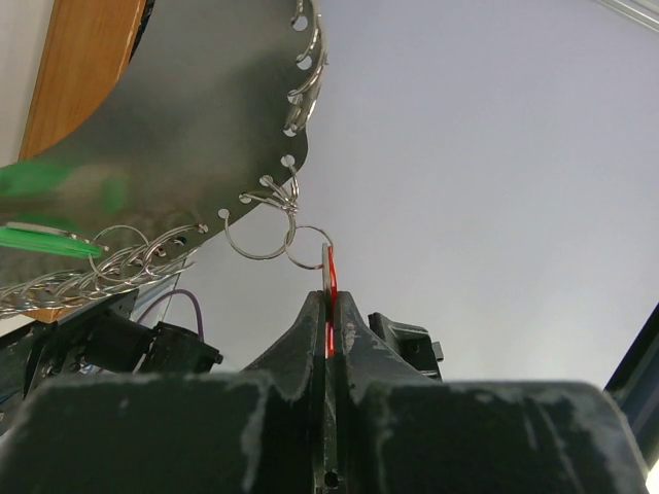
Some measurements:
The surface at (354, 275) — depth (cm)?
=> about 78.6 cm
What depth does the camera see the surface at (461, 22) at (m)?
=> about 0.709 m
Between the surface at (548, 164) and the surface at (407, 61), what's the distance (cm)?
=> about 32.7 cm
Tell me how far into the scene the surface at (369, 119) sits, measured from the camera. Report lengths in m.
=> about 0.735 m
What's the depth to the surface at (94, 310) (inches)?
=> about 18.1 in
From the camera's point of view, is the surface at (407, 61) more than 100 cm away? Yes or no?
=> no
